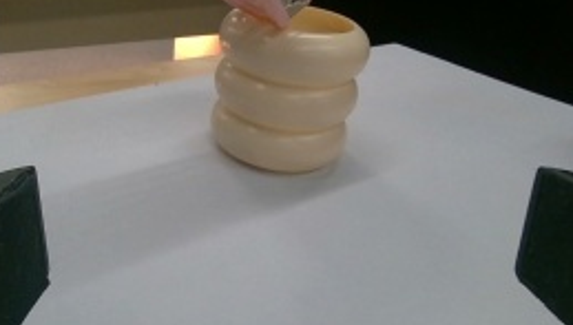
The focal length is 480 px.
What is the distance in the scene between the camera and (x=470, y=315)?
0.861ft

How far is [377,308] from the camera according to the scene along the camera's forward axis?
0.254m

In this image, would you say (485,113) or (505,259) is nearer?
(505,259)

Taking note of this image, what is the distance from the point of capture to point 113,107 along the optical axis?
398 millimetres

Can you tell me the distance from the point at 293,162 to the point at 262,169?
0.027 m

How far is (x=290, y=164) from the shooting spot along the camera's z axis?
33.7 cm

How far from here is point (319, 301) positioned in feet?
0.820

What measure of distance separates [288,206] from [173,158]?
0.304ft

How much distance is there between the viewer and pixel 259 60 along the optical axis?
30.5 cm

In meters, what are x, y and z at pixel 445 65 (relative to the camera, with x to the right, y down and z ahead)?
(0.200, -0.124, 0.642)

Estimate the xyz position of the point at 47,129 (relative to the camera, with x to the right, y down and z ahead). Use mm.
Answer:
(-183, -26, 350)

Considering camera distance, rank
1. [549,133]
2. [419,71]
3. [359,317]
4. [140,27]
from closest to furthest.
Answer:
[359,317] → [549,133] → [419,71] → [140,27]

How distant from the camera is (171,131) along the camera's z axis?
0.377 meters

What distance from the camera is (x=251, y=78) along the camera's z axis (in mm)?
318

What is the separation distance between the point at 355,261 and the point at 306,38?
139 mm

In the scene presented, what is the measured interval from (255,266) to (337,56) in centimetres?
14.1

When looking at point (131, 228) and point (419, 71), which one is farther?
point (419, 71)
